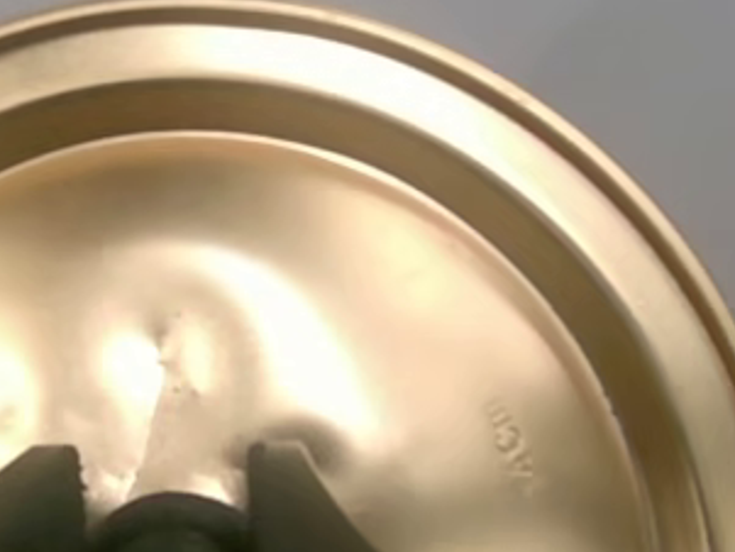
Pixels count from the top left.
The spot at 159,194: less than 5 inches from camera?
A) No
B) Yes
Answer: A
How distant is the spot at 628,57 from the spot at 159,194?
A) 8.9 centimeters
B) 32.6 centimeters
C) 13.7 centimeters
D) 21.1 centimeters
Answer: B
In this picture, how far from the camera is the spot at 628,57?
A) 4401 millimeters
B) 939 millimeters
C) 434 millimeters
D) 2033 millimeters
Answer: C
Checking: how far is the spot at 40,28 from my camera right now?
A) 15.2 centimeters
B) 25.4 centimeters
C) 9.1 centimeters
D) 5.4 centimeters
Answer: A
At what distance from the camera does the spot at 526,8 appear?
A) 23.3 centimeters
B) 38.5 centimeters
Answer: B
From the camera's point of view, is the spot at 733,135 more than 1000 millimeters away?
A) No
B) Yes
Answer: A
